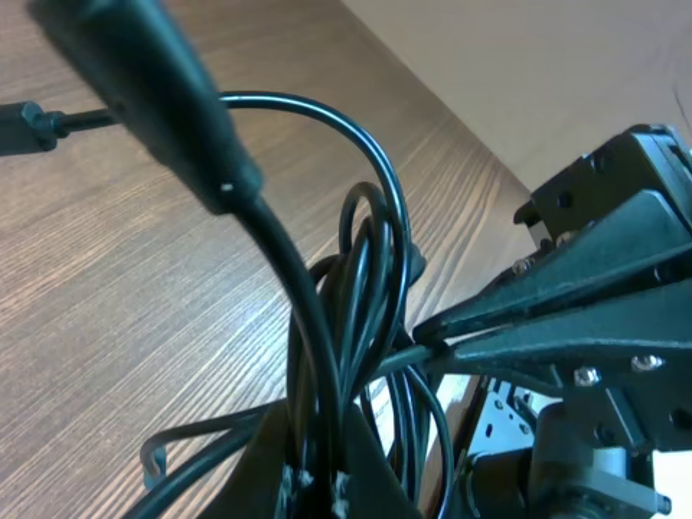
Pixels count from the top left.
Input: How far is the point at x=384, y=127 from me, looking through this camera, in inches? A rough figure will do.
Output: 26 inches
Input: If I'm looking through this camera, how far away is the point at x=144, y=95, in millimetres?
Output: 55 millimetres
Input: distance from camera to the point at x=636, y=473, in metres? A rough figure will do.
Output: 0.32 metres
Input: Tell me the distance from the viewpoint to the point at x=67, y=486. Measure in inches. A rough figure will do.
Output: 11 inches
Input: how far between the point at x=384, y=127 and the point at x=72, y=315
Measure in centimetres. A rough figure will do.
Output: 48 centimetres
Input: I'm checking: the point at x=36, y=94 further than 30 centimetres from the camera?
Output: Yes
